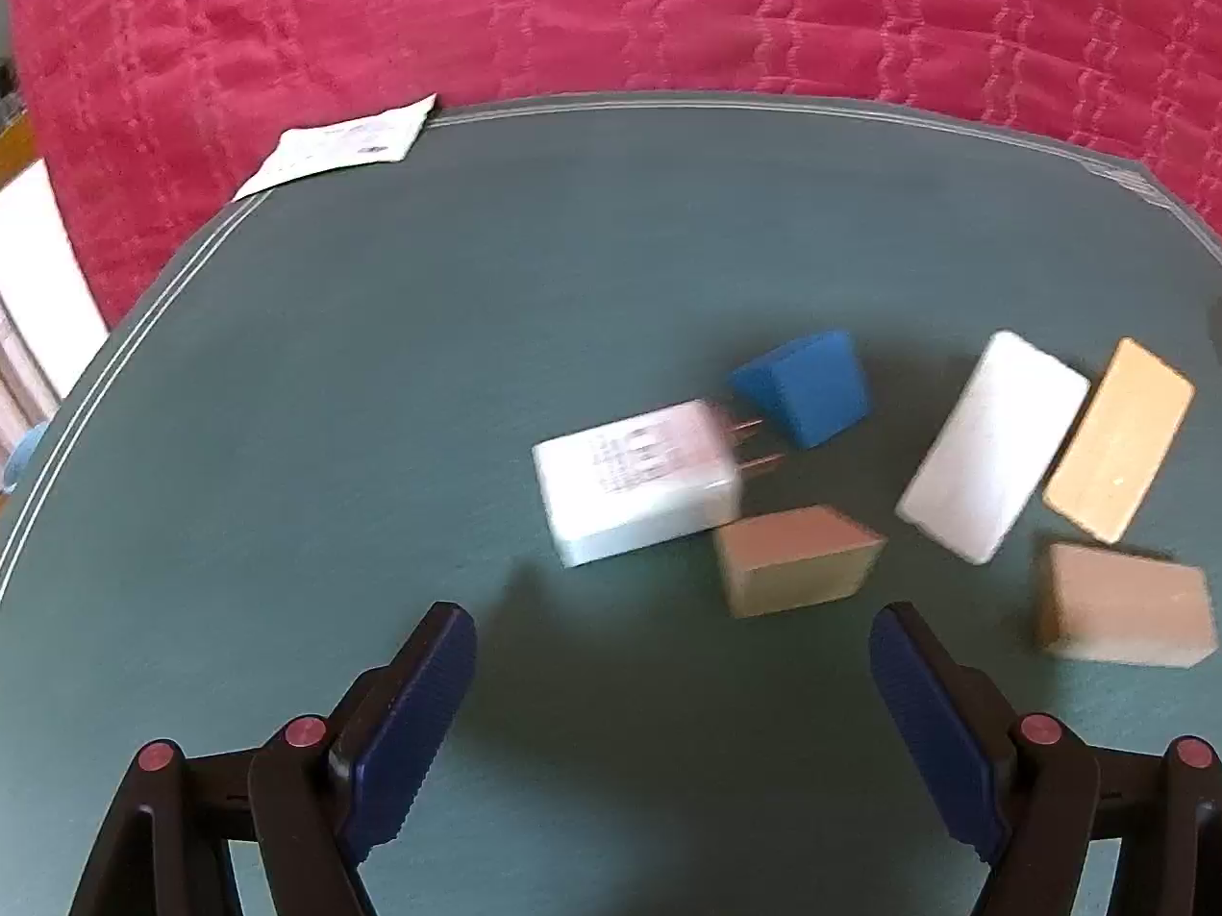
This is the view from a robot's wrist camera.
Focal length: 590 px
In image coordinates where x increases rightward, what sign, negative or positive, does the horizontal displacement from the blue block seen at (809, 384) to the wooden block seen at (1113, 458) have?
positive
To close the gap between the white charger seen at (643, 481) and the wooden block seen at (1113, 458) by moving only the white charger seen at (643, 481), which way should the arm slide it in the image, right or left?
right
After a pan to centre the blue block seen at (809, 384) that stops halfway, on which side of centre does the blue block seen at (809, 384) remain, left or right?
right
